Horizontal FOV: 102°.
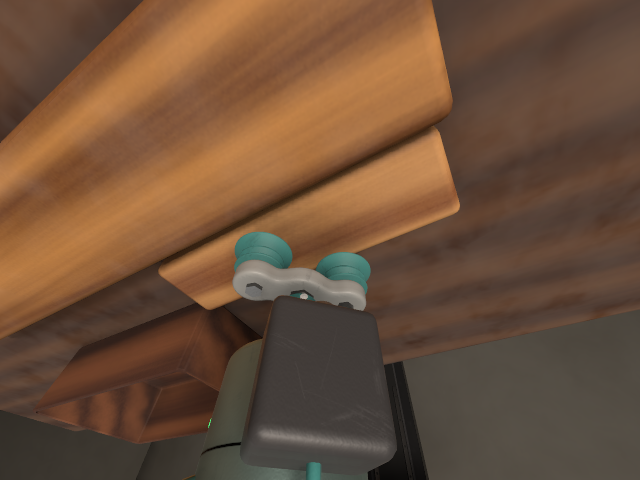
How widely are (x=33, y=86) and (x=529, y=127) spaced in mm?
276

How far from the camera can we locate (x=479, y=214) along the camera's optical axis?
0.188 metres

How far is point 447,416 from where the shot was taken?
142.3cm

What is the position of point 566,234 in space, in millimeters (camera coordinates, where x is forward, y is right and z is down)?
(197, 186, -4)

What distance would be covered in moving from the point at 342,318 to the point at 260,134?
96 millimetres

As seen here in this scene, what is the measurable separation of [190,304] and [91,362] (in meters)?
0.131

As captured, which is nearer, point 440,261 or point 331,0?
point 331,0

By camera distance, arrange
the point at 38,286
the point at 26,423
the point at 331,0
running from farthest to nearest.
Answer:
the point at 26,423 → the point at 38,286 → the point at 331,0

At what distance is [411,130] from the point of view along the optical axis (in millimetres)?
124

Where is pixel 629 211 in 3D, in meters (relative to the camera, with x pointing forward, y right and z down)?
(0.183, 0.217, -0.020)

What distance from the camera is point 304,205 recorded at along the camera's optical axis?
161 millimetres

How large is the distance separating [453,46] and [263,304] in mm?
239

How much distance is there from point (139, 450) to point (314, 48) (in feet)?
9.997

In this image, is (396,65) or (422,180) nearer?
(396,65)

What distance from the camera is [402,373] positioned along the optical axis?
85.3 centimetres

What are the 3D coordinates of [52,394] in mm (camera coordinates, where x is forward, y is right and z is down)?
(271, -277, 160)

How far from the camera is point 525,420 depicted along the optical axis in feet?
4.156

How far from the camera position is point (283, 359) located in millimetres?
61

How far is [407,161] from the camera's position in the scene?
0.141 m

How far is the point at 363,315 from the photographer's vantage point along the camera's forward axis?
7.7 cm

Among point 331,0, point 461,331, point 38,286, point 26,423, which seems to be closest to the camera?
point 331,0

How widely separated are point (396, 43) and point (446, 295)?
0.212m

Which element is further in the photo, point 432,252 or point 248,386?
point 432,252
